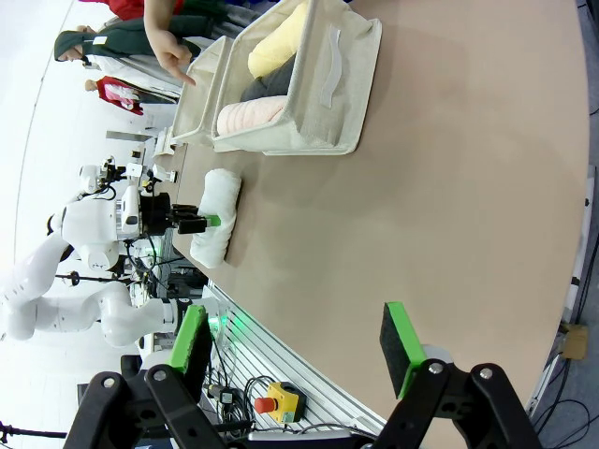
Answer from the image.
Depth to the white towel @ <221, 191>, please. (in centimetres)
69.9 centimetres
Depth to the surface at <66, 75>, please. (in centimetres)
375.1 centimetres
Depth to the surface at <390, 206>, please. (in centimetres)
39.6 centimetres
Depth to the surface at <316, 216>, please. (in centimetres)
50.9 centimetres
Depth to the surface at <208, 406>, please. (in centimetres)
114.3 centimetres
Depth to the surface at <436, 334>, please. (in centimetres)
32.2 centimetres
